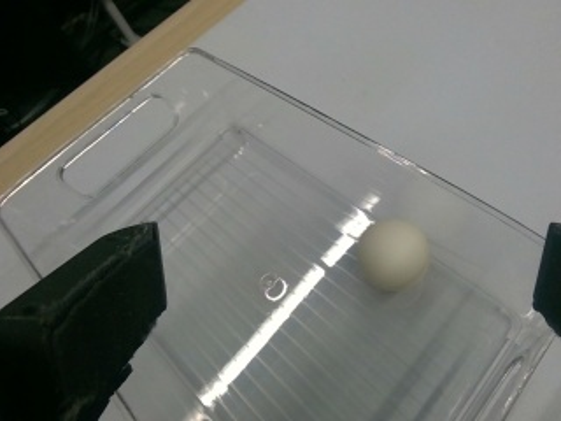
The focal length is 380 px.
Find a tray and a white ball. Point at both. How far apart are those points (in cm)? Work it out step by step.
Tray: at (281, 342), depth ≈ 22.4 cm
White ball: at (393, 246), depth ≈ 20.9 cm
Gap in the image plane ≈ 8.6 cm
Depth gap = 22.4 − 20.9 = 1.5 cm
Distance = √(gap in the image plane² + depth gap²) = √(8.6² + 1.5²) = 8.7 cm
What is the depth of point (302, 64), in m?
0.339
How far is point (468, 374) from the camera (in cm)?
19.9
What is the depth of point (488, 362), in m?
0.200
